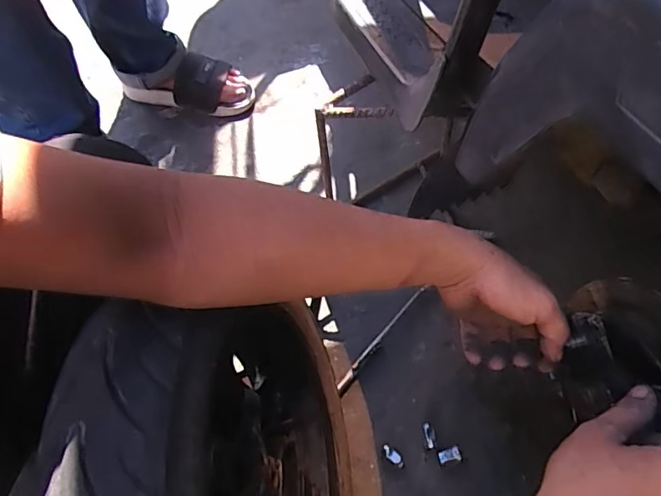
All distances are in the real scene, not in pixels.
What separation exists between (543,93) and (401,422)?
1.485 ft

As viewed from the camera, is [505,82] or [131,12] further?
[131,12]

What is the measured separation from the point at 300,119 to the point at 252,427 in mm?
642

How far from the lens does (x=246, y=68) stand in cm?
102.2

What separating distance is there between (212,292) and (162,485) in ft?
0.357

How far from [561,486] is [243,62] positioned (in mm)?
939

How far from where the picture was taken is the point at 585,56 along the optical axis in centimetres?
28.5

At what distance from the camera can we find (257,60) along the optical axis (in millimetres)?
1024

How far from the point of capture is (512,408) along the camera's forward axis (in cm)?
62.5

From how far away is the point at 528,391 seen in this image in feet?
2.071

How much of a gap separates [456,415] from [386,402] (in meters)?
0.089

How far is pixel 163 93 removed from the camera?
2.965 ft

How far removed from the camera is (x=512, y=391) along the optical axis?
0.637 metres

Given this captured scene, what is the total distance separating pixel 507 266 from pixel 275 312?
235 millimetres

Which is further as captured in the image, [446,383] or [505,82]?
[446,383]

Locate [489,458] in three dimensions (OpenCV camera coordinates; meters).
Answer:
(0.189, 0.251, 0.594)

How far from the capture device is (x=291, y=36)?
103.9 cm

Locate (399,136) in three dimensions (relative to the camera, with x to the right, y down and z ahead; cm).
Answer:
(12.1, -19.6, 87.6)

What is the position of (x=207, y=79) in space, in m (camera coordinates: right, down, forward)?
(-0.220, -0.300, 0.891)

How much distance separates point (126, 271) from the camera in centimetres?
26.8

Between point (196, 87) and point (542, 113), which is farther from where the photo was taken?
point (196, 87)

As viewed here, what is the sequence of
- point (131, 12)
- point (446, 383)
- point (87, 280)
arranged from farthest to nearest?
point (131, 12), point (446, 383), point (87, 280)

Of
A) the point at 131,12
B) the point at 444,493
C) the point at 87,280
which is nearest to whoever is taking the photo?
the point at 87,280
